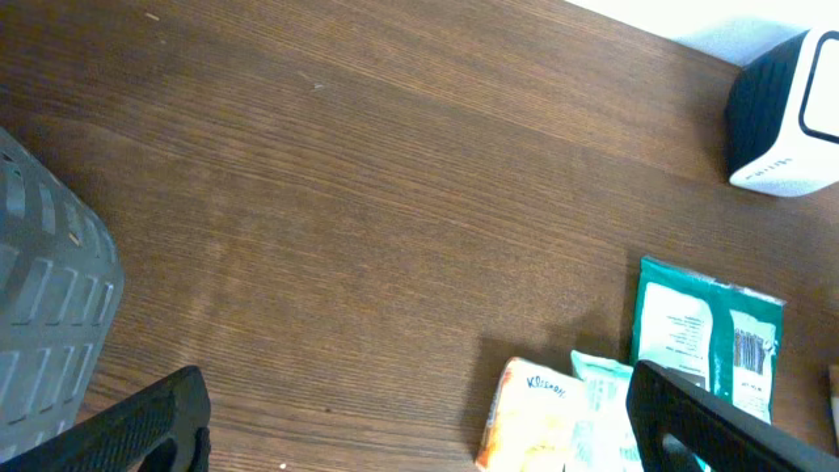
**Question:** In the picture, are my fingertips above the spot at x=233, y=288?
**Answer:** No.

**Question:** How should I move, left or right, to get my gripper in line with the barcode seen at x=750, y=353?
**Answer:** Right.

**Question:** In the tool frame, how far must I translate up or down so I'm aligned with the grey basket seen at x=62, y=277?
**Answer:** 2.6 cm down.

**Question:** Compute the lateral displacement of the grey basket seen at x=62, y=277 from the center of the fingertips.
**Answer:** 15.8 cm left.

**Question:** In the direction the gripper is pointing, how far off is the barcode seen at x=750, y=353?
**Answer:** 19.6 cm.

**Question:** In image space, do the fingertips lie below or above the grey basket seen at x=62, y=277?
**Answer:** Below.

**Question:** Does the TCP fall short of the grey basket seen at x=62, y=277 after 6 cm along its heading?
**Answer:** Yes.

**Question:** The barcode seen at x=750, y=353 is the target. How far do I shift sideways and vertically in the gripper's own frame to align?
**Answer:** 26.9 cm right and 16.3 cm down.

